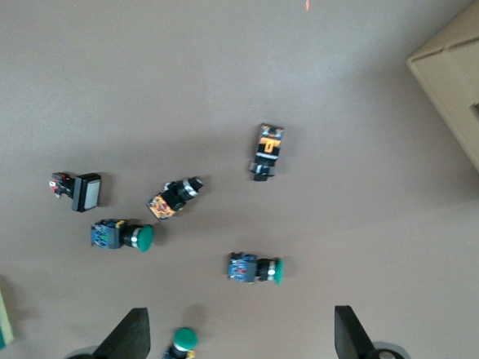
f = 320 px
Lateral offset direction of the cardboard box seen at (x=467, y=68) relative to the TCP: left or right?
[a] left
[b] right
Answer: b
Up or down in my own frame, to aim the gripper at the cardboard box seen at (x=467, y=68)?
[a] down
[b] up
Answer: b
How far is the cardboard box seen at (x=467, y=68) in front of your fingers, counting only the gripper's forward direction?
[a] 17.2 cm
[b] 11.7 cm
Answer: a
